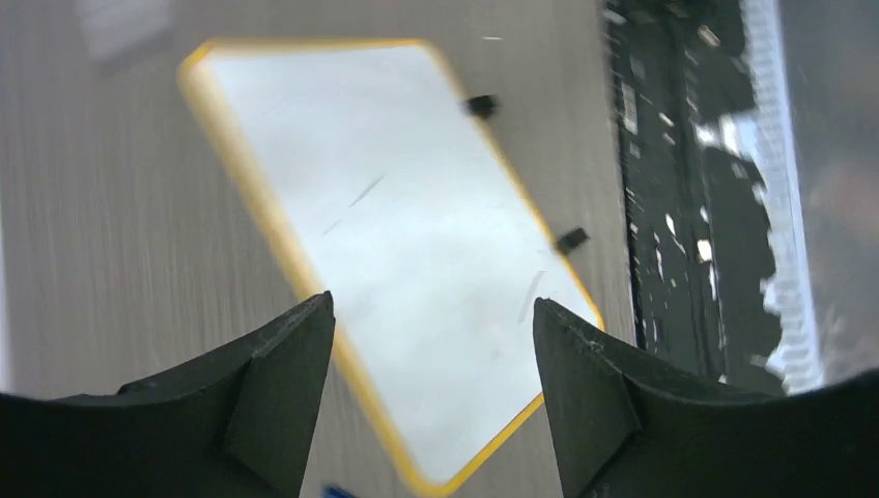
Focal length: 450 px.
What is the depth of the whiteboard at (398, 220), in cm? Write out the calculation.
Actual span ≈ 29.7 cm
Edges: (295, 42), (518, 426)
Span in pixels = √((518 - 295)² + (426 - 42)²) = 444 px
Depth = focal length × actual span / span in pixels = 450 × 29.7 / 444 = 30.1 cm
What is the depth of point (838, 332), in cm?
34.5
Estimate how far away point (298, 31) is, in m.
0.456
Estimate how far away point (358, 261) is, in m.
0.284
